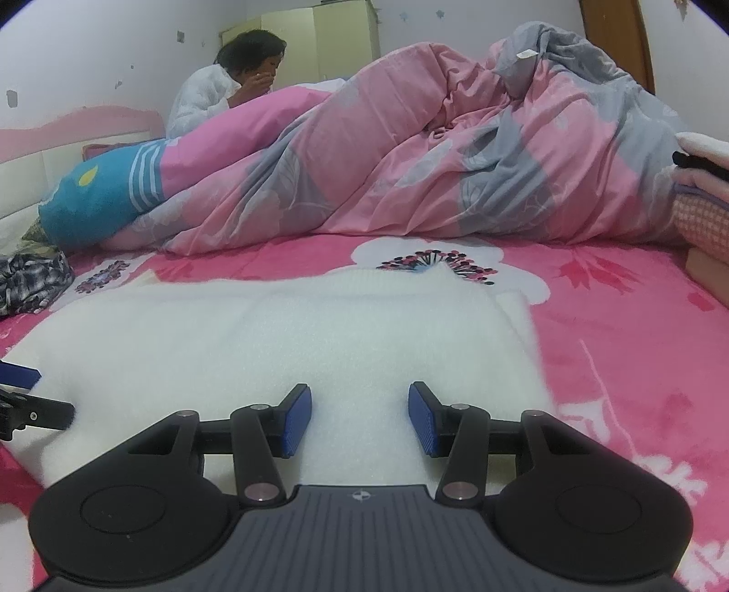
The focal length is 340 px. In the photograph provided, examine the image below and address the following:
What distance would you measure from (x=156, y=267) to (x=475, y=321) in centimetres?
52.9

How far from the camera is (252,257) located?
48.3 cm

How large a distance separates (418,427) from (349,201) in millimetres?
447

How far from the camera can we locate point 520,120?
16.77 inches

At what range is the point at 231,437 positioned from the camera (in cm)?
7.7

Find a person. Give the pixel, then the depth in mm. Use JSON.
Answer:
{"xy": [227, 82], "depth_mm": 887}

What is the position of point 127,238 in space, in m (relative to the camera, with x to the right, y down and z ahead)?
(-0.485, -0.156, 0.576)

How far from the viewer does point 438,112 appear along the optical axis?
50.6 centimetres

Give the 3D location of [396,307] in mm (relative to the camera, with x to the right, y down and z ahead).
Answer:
(22, -4, 216)

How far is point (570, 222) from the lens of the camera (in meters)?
0.39

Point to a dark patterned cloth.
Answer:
(32, 283)

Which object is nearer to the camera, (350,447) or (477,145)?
(350,447)

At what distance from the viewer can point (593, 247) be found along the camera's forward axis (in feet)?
1.29

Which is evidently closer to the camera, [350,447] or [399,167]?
[350,447]

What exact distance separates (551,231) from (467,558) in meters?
0.46

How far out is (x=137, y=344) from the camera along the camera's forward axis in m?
0.20

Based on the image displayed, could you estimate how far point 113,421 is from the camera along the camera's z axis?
14.3cm

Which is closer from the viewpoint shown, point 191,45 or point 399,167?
point 399,167

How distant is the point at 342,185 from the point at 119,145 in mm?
1201
